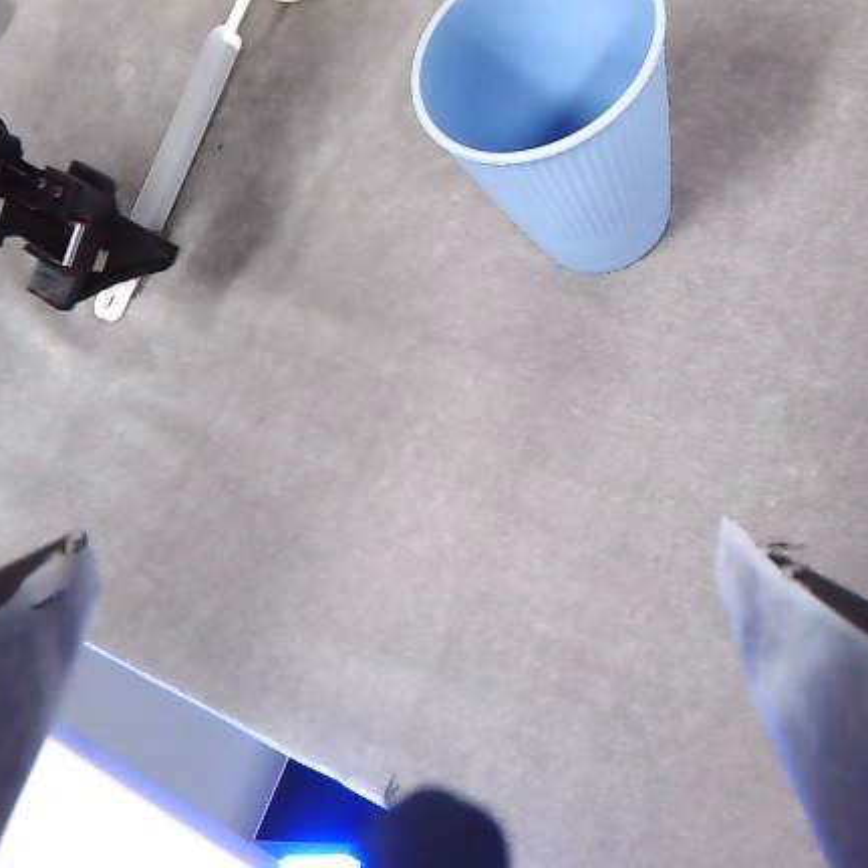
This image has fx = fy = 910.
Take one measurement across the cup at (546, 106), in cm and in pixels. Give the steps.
True span ≈ 8.1 cm
Edge pixels: (418, 111), (668, 103)
Span in pixels = sqrt((668 - 418)^2 + (111 - 103)^2) = 250 px
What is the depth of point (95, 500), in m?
0.439
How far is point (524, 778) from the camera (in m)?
0.324
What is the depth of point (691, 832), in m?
0.299
